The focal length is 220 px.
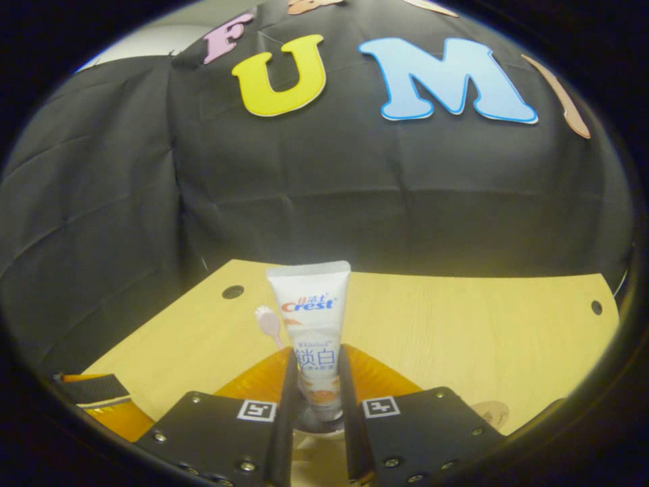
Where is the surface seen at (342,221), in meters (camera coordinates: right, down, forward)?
(0.046, -0.063, 0.549)

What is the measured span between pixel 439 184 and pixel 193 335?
604 millimetres

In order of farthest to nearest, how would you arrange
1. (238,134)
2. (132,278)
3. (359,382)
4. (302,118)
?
(132,278) → (238,134) → (302,118) → (359,382)

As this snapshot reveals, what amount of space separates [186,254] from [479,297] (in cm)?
101.3

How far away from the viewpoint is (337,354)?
120mm

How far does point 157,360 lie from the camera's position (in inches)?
9.73

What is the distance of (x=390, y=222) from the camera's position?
493 millimetres

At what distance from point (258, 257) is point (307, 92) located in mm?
600

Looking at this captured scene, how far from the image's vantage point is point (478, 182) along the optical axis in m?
0.355

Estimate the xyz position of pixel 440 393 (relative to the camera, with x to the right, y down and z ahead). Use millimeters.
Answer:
(51, 71, 61)

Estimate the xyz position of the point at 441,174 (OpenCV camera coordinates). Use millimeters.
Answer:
(248, -167, 394)

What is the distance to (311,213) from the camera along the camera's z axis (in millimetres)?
575

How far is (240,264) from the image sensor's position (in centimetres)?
62.4

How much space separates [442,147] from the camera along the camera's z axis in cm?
36.7

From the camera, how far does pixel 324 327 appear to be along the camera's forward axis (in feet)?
0.363

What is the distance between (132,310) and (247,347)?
0.861 m

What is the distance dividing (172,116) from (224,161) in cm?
43.6

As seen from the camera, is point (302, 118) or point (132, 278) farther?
point (132, 278)

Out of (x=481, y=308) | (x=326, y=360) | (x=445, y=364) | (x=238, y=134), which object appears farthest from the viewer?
(x=238, y=134)

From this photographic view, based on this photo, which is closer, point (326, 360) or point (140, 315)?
point (326, 360)

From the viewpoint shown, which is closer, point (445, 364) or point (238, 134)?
point (445, 364)

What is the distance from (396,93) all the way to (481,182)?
28.8cm

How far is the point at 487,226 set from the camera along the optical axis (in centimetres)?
38.0
